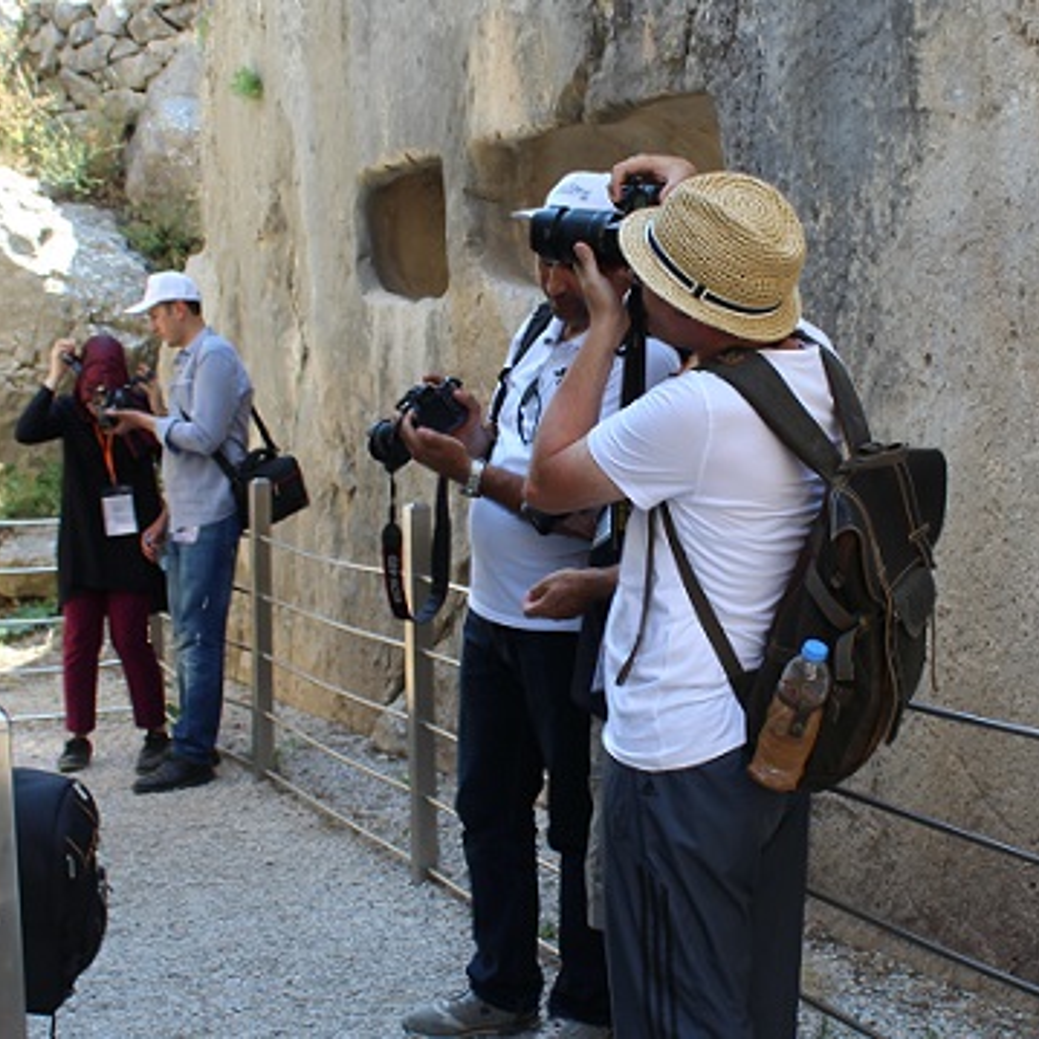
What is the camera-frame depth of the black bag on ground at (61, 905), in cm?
280.5
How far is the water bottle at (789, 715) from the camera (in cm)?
260.7
